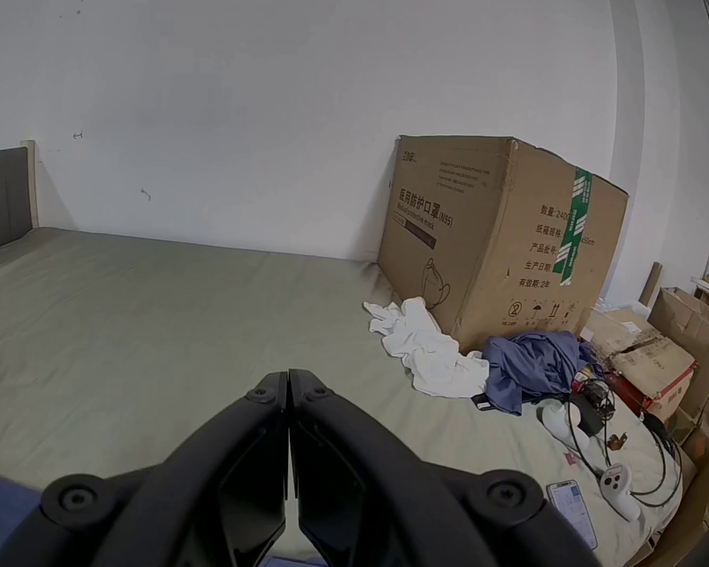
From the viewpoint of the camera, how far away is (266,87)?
84.6 centimetres

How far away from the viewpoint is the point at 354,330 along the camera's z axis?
72.8 centimetres

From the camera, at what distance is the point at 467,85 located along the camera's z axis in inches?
38.67

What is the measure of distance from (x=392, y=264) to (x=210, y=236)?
0.675 meters

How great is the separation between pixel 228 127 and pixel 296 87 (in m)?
0.278

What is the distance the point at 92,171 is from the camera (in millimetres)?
798

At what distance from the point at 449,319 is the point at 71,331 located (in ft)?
2.721

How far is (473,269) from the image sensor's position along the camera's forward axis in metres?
0.626

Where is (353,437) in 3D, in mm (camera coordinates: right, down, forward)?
(1, 39, 71)

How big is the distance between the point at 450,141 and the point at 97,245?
117.8 centimetres

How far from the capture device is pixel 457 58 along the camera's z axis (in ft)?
3.039

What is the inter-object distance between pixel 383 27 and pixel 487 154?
70.4cm

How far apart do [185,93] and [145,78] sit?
0.181m

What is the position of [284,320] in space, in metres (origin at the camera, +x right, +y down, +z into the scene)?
(-0.163, 0.089, 0.699)

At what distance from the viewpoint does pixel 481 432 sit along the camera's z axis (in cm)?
48.9

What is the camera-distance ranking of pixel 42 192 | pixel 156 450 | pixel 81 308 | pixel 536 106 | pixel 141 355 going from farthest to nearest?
pixel 536 106, pixel 42 192, pixel 81 308, pixel 141 355, pixel 156 450

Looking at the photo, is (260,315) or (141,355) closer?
(141,355)

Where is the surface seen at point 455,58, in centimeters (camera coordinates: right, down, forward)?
(43.8, -83.6, 92.6)

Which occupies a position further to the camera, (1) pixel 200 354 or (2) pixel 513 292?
(2) pixel 513 292

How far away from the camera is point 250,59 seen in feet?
2.585

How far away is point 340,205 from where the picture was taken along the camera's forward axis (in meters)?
1.093

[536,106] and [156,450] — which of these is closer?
[156,450]

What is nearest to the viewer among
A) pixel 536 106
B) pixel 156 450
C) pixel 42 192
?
pixel 156 450
